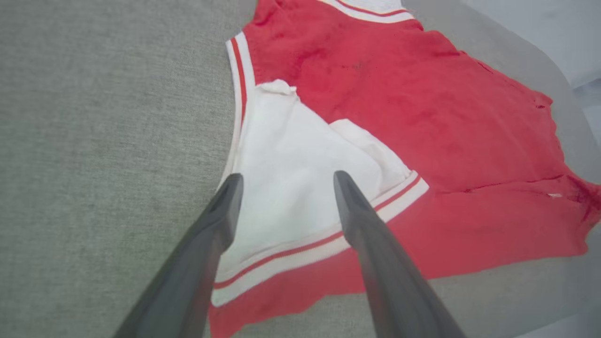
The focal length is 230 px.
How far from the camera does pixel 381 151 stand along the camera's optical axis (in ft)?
0.585

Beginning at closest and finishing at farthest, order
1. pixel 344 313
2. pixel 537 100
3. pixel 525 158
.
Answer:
pixel 344 313 < pixel 525 158 < pixel 537 100

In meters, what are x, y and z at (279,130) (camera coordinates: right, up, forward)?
(-0.013, 0.020, 0.155)

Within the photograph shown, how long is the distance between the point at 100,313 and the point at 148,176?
0.239ft

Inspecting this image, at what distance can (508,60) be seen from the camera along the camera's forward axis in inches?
12.88

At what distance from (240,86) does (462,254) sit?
0.231 m

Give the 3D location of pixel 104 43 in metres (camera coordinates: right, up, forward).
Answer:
(-0.127, 0.076, 0.147)

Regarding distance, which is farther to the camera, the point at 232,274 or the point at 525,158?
the point at 525,158

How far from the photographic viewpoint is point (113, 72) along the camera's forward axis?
14.3cm

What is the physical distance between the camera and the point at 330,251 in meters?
0.152

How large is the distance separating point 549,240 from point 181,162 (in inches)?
14.46

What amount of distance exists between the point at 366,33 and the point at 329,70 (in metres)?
0.069

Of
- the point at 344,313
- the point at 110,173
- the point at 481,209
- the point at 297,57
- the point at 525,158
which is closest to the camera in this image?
the point at 110,173

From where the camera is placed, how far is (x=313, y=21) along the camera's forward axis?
195mm

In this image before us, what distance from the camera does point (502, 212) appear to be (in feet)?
0.706

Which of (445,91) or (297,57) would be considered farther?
(445,91)

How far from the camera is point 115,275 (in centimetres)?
11.7

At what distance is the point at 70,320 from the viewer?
104mm

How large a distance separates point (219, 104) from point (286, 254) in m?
0.109

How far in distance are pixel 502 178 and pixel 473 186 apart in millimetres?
49

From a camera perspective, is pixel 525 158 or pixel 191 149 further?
pixel 525 158

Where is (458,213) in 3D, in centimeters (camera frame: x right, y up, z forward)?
(13.8, -4.7, 19.7)

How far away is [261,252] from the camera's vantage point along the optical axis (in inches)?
5.48
